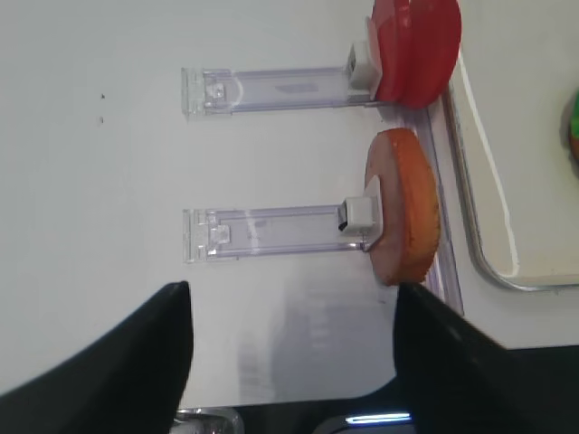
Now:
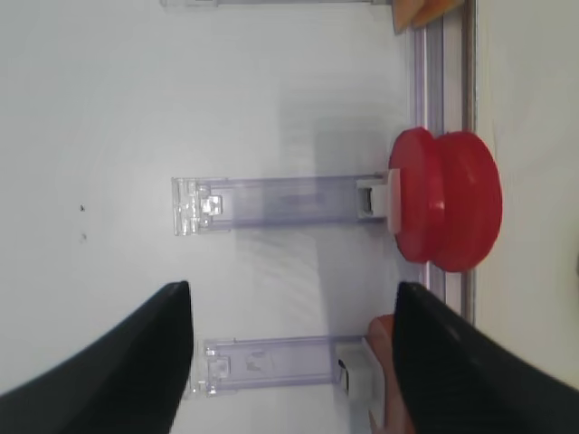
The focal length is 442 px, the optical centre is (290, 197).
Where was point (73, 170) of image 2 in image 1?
[100, 66]
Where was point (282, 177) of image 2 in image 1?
[279, 70]
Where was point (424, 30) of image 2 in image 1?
out of view
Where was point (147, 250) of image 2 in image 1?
[158, 129]
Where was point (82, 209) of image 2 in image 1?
[102, 97]
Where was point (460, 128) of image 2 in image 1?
hidden
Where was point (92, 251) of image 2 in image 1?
[109, 130]
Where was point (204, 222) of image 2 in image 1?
[209, 104]
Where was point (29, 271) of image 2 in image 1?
[49, 147]
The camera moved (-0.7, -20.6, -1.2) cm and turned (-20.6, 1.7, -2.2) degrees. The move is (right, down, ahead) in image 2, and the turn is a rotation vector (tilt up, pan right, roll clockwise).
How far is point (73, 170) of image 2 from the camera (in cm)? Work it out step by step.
Match in image 1: (100, 66)
Lens distortion: small
With the camera's turn undone = (100, 66) rotated by (20.6, -1.7, 2.2) degrees = (52, -151)
Shift in y = -151 - 170 = -321 px
Pixels from centre = -151 - 197 = -348 px
Depth = (focal length × move down - pixels from centre × move ahead) / shift = (442 × (-20.6) - (-348) × (-1.2)) / (-321) = (-9105.2 - 417.6) / (-321) = -9522.8 / (-321) = 29.7 cm
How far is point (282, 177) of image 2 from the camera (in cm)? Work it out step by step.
Match in image 1: (279, 70)
Lens distortion: small
With the camera's turn undone = (279, 70) rotated by (20.6, -1.7, 2.2) degrees = (272, -133)
Shift in y = -133 - 177 = -310 px
Pixels from centre = -133 - 197 = -330 px
Depth = (focal length × move down - pixels from centre × move ahead) / shift = (442 × (-20.6) - (-330) × (-1.2)) / (-310) = (-9105.2 - 396) / (-310) = -9501.2 / (-310) = 30.6 cm
